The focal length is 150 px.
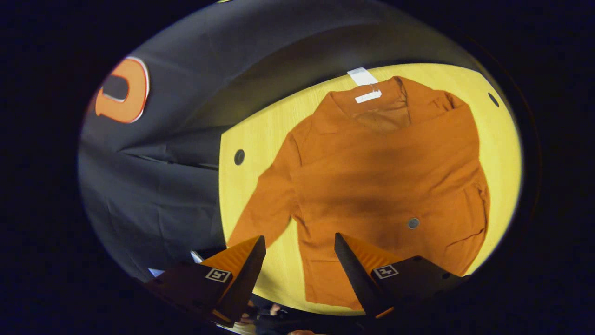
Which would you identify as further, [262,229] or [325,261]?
[262,229]

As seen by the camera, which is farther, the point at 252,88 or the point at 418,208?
the point at 252,88

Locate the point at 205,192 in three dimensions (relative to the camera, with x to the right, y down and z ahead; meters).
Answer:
(-0.541, 0.140, 0.744)

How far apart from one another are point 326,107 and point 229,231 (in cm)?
54.2

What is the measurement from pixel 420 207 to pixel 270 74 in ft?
1.367

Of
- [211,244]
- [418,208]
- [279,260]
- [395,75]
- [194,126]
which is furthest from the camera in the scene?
[211,244]

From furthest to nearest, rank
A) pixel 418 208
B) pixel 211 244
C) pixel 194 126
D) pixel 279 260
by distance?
1. pixel 211 244
2. pixel 194 126
3. pixel 279 260
4. pixel 418 208

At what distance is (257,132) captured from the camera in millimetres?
436

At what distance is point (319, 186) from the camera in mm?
290

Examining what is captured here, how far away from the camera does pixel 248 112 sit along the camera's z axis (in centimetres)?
43.7

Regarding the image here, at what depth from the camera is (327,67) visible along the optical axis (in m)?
0.263

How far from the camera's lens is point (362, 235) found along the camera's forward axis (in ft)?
0.772

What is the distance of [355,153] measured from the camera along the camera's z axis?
0.850ft

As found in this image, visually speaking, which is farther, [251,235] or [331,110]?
[251,235]

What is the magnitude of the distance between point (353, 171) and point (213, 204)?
0.873m

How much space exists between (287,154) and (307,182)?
94 mm

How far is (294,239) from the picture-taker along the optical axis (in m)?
0.323

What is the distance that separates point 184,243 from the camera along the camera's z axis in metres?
0.709

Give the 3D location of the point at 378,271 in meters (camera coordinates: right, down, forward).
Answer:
(0.048, 0.068, 0.061)

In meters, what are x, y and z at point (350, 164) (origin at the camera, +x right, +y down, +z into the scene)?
(0.095, -0.014, 0.262)

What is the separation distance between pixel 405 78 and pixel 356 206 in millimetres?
321

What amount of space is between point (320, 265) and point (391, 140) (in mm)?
323

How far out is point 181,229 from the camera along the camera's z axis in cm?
67.6
